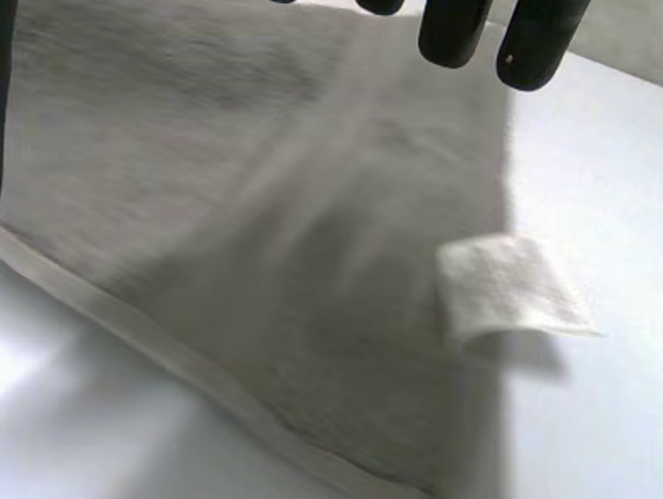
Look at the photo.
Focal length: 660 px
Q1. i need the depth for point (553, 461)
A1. About 28.6 cm.

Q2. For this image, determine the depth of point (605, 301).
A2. About 36.1 cm.

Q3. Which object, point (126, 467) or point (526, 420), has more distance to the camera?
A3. Point (526, 420).

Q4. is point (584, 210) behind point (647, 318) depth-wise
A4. Yep.

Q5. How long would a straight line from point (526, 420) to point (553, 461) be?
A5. About 1.9 cm.

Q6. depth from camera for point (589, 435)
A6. About 29.9 cm.

